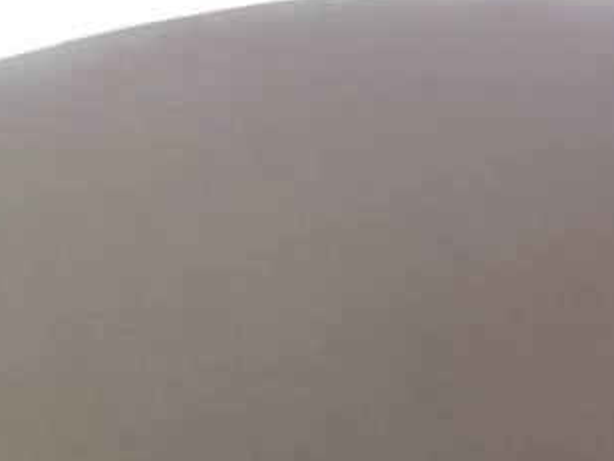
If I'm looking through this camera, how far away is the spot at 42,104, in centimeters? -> Around 42.3 centimeters.
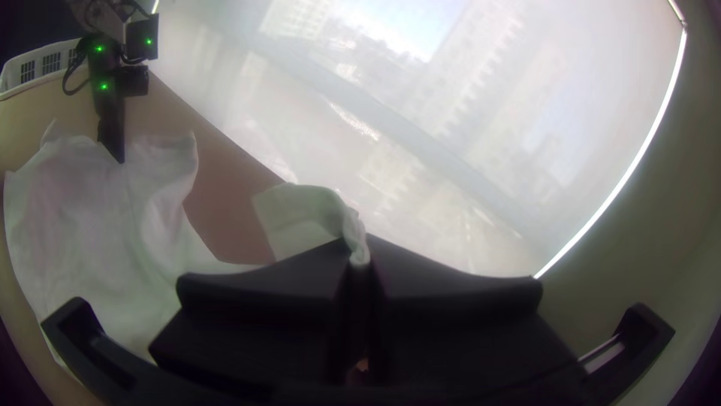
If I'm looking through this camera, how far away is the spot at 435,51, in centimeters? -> Around 55.3 centimeters.
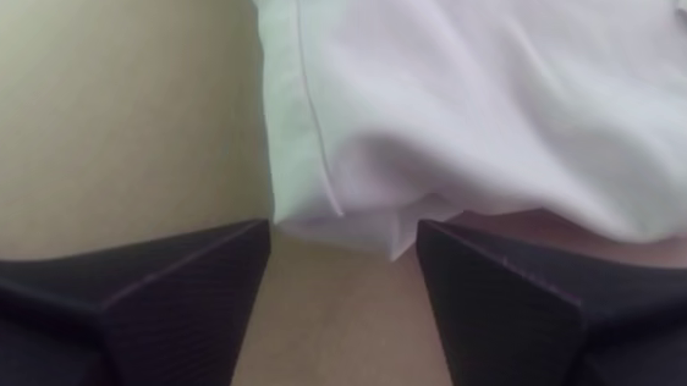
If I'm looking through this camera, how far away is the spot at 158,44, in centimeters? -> Around 15.9 centimeters.
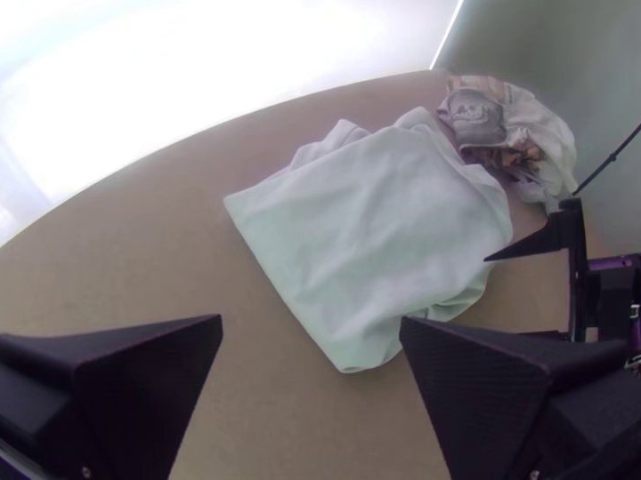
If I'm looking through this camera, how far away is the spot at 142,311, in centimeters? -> Around 27.2 centimeters.
